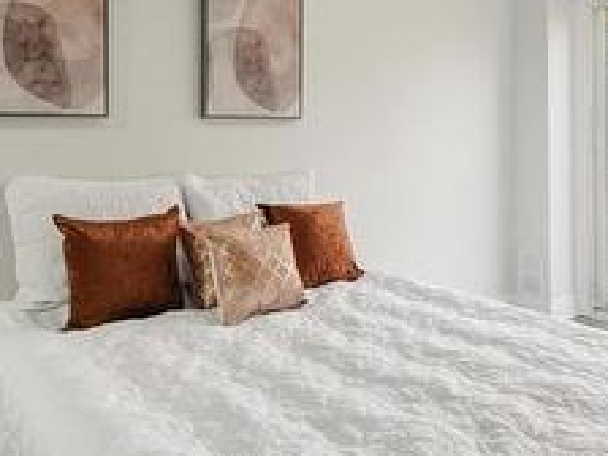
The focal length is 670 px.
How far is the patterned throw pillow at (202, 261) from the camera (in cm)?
229.9
